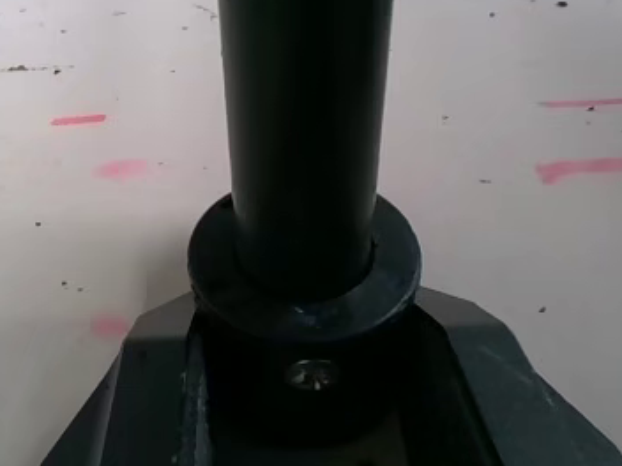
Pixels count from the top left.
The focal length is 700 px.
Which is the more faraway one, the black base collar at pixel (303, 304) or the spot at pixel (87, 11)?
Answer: the spot at pixel (87, 11)
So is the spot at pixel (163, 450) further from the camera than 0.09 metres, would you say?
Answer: no
